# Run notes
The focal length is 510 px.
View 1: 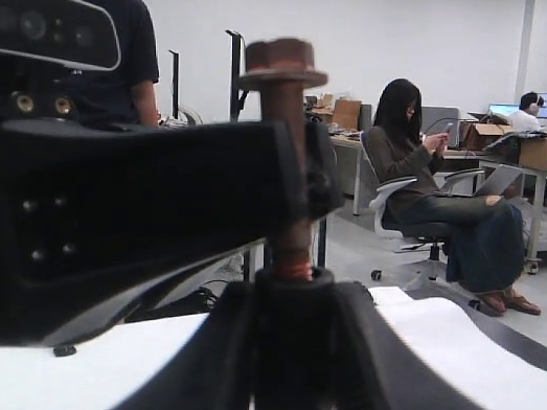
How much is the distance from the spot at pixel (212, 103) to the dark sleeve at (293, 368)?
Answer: 390 cm
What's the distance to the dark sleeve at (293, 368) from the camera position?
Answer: 11 cm
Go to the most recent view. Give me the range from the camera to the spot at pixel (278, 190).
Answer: 10 cm
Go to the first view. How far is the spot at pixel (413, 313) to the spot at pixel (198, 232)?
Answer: 65 cm
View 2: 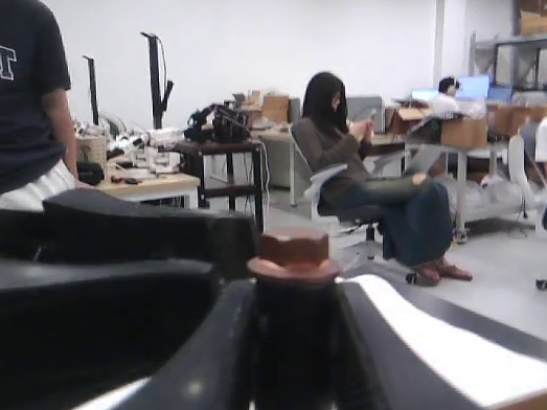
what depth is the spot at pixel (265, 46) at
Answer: 426 cm
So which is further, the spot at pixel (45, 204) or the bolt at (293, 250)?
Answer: the spot at pixel (45, 204)
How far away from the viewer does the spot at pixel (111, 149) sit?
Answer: 188 cm
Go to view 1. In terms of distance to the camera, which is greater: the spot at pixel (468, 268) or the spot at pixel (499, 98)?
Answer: the spot at pixel (499, 98)
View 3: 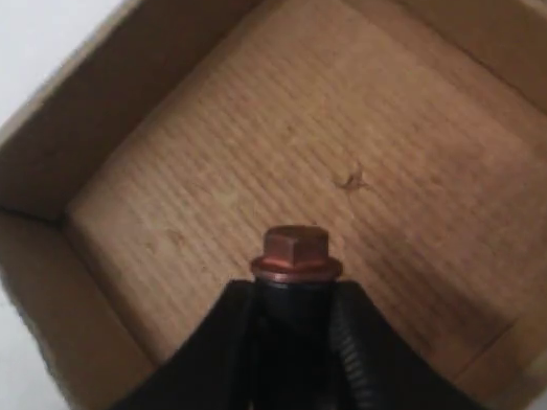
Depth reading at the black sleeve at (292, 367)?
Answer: 11 cm
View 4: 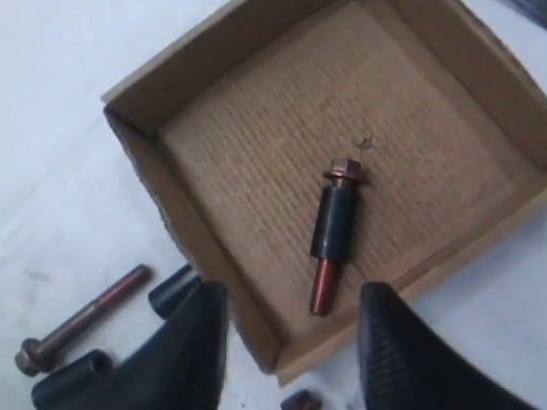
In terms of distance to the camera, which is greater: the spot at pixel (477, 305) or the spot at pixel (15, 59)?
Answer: the spot at pixel (15, 59)
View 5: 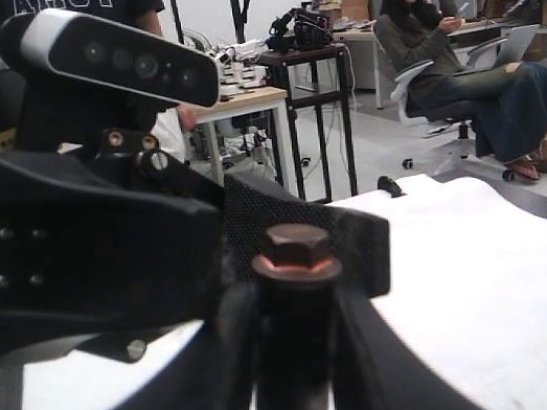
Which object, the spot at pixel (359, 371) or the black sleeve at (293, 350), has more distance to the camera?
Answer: the black sleeve at (293, 350)
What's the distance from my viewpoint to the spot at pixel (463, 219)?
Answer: 66 cm
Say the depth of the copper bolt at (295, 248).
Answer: 11 cm
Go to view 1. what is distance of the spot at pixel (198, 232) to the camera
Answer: 10 cm
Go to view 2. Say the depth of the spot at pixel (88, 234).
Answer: 17 cm
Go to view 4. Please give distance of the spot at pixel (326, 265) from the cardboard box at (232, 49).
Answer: 12 cm
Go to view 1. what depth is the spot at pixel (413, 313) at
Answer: 70 cm
